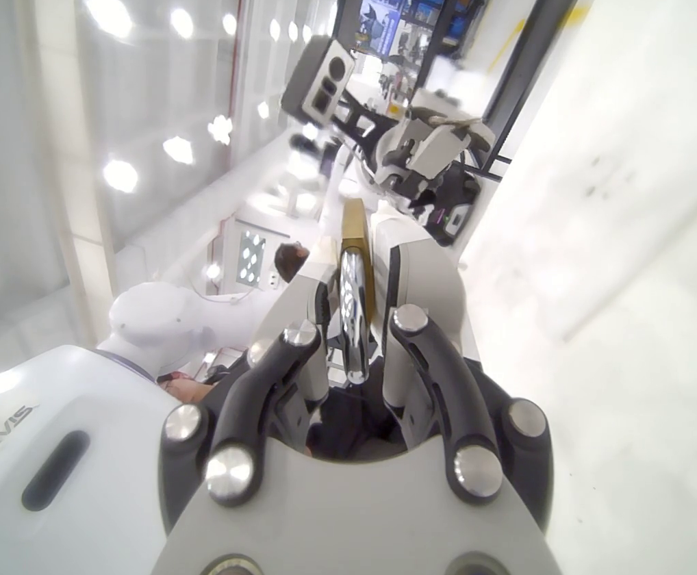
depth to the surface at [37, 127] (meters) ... 3.275
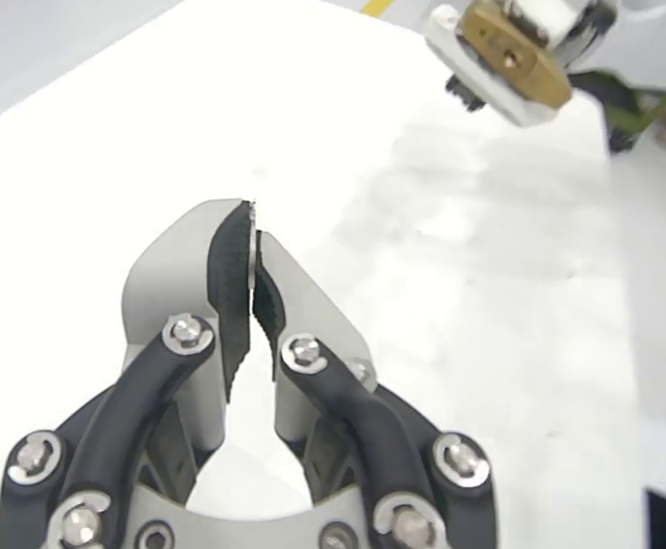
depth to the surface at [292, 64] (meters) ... 0.521
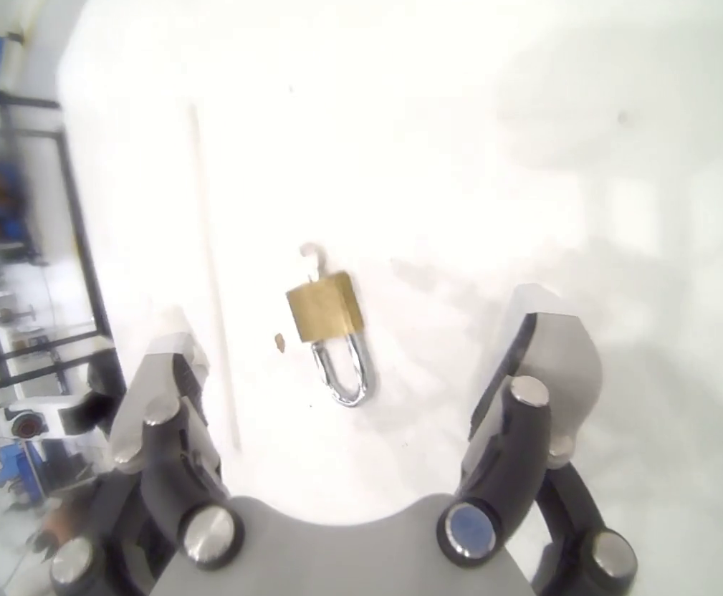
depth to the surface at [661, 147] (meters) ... 0.097
